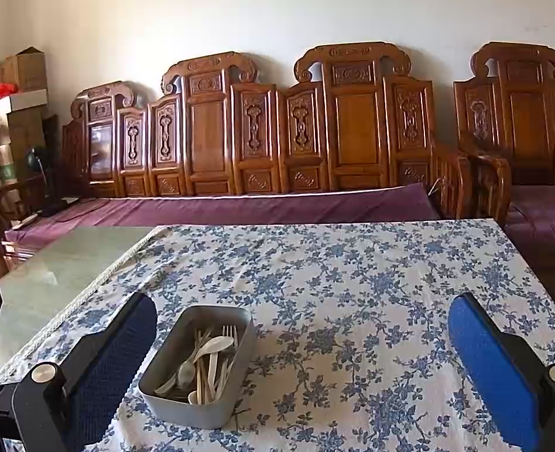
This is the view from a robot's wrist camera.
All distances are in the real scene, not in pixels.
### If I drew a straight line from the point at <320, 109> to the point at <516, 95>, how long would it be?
About 91 cm.

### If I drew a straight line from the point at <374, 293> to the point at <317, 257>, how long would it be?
About 20 cm.

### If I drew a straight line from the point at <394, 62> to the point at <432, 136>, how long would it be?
About 37 cm.

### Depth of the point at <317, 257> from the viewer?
About 82 cm.

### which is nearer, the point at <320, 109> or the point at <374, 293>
The point at <374, 293>.

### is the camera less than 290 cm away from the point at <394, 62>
Yes.

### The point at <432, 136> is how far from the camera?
About 142 cm.

